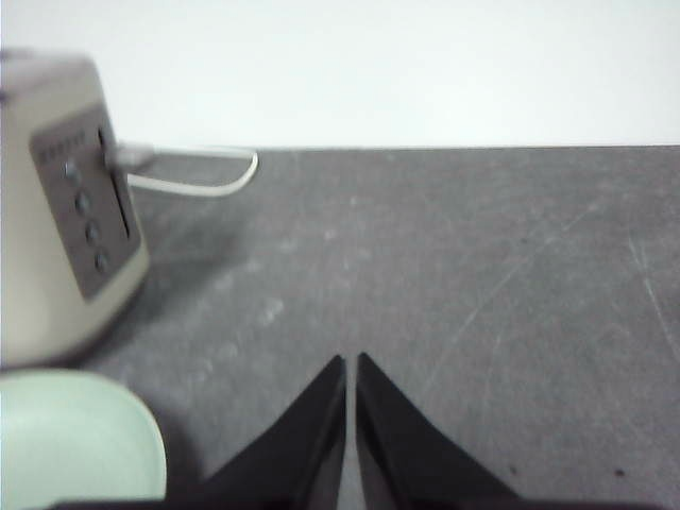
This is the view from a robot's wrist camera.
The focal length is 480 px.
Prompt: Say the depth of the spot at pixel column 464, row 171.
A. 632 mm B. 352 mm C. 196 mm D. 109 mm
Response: A. 632 mm

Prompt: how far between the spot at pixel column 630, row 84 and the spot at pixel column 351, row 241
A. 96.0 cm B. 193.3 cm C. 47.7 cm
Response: C. 47.7 cm

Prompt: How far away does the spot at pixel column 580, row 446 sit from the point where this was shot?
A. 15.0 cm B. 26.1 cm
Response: B. 26.1 cm

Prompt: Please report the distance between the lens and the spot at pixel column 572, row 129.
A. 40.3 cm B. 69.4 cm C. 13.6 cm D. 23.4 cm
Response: B. 69.4 cm

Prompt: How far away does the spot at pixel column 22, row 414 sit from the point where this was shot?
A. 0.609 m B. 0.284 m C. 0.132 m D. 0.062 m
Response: B. 0.284 m

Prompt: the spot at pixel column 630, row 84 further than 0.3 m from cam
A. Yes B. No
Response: A. Yes

